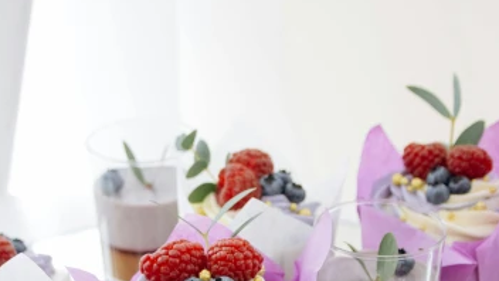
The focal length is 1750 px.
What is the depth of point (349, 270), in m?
0.759
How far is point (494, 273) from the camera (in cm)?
79.3
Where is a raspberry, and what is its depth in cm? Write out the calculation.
Pixel: (173, 264)
Endpoints: (145, 276), (206, 253)
Span in pixels = √((206 − 145)² + (276 − 253)²) = 65 px
True span ≈ 2.7 cm
Distance from the camera = focal length × true span ÷ span in pixels = 1750 × 2.7 ÷ 65 = 72.7 cm
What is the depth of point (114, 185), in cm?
84.9
